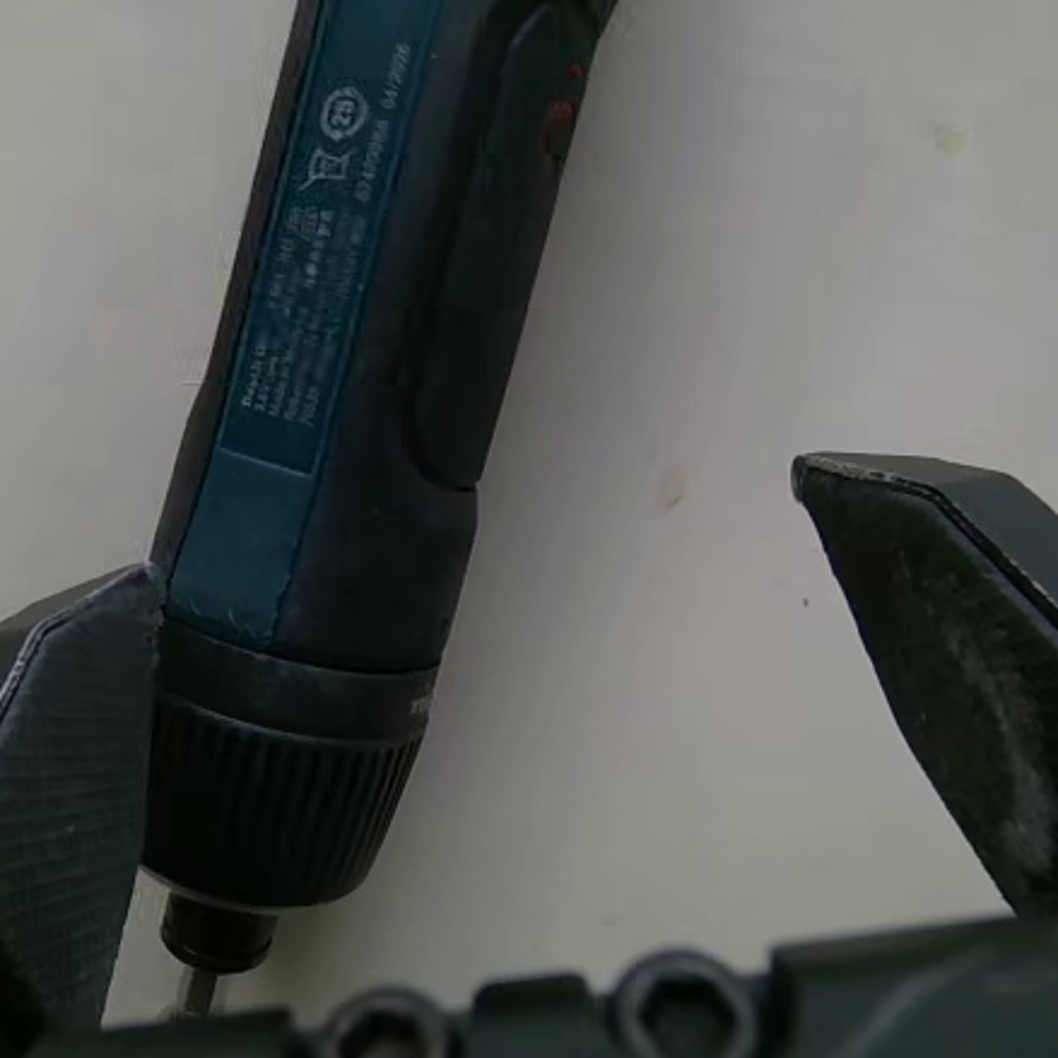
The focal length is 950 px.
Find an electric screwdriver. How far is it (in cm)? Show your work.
Position in the image: (316, 531)
Edge pixels: (196, 406), (475, 481)
Size in the image = sqrt((475 - 196)**2 + (481 - 406)**2) = 289 px
Actual size ~ 3.4 cm
Distance from the camera = focal length * actual size / size in the image = 950 * 3.4 / 289 = 11.2 cm
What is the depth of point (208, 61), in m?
0.126
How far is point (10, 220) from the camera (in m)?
0.128
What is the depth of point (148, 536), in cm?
13.2
